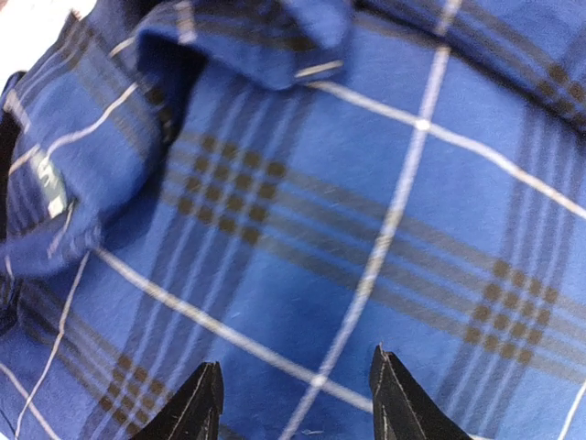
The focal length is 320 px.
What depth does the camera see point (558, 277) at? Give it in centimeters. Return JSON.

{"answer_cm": 9.4}

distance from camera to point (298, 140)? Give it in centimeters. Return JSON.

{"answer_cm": 12.0}

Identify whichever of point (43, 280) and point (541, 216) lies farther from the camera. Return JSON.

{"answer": "point (43, 280)"}

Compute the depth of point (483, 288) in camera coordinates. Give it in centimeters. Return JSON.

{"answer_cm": 10.1}

